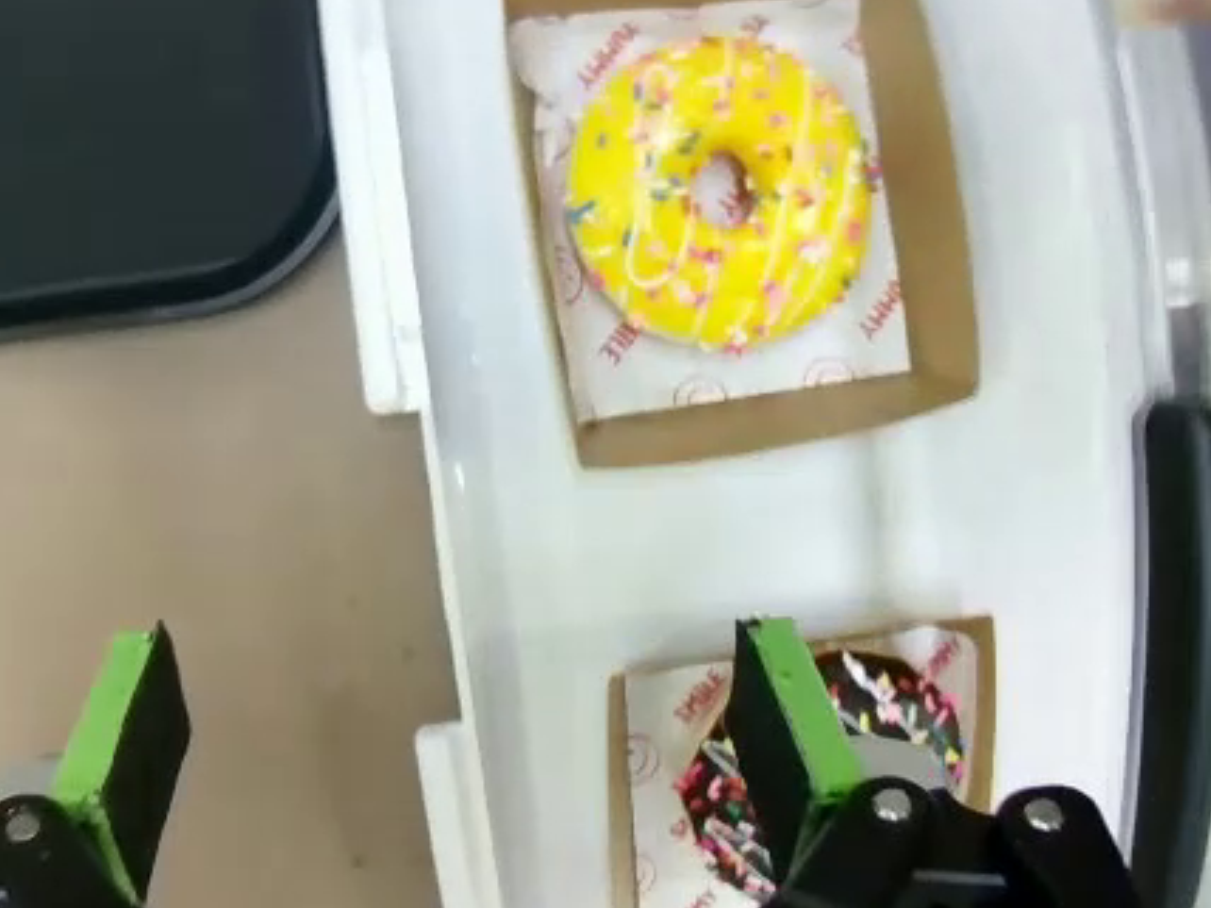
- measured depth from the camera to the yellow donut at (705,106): 283 millimetres
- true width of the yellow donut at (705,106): 90 millimetres
